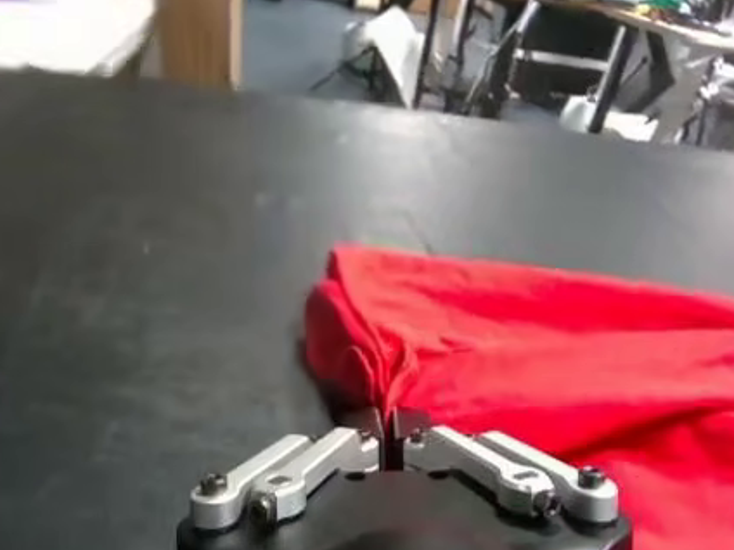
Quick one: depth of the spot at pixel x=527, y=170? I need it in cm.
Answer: 49.0 cm.
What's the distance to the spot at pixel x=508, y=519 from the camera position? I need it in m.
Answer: 0.154 m.
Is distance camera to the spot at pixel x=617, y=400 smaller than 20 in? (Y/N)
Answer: Y.
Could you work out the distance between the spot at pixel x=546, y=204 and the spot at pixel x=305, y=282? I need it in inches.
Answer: 8.9 in.
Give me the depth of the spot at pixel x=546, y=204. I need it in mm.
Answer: 439 mm.
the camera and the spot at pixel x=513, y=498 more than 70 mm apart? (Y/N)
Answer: Y.
